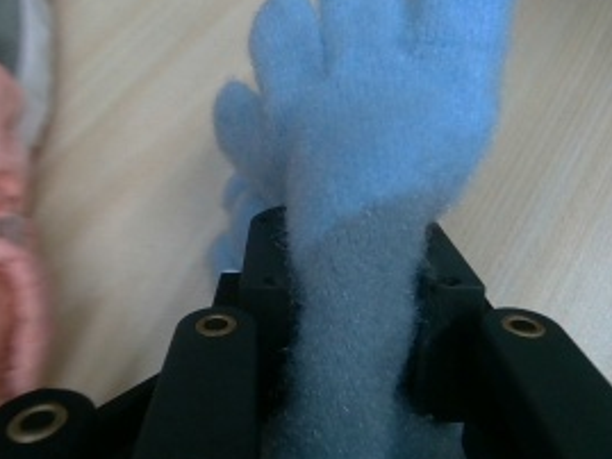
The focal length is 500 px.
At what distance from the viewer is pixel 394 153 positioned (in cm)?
8.2

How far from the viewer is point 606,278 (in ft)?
0.498

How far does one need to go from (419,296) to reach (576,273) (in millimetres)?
95

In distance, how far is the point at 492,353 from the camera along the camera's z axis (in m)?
0.069

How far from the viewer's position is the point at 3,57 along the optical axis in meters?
0.163

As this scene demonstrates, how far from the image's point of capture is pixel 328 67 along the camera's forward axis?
9.2 centimetres

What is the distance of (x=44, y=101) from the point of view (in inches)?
6.73

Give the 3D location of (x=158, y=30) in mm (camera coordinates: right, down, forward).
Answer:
(-60, -80, 195)

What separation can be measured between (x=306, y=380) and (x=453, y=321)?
2.5cm

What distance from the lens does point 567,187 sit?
0.164 m

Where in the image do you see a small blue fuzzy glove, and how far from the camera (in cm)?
[383,114], 8.4 cm

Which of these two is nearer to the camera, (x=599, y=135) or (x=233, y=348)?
(x=233, y=348)

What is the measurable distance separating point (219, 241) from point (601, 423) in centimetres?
12.2

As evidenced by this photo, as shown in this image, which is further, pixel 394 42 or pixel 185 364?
pixel 394 42

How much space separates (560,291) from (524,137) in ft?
0.181

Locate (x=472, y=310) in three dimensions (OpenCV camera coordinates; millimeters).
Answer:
(26, 13, 79)

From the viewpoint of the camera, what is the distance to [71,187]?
0.551 feet

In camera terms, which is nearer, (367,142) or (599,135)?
(367,142)
